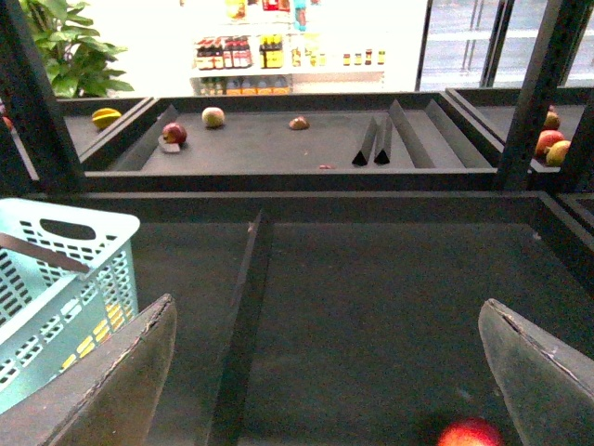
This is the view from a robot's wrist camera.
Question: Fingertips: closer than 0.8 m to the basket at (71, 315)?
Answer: Yes

